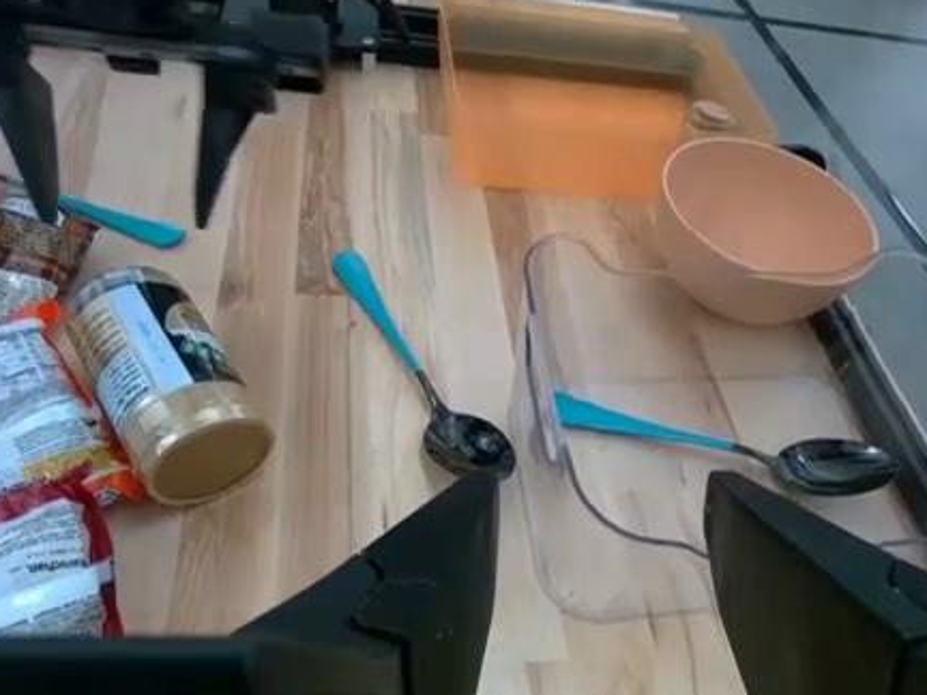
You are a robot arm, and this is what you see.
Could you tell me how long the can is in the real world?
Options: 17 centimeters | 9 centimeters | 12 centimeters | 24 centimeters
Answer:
12 centimeters
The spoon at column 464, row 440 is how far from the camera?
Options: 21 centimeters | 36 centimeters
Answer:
36 centimeters
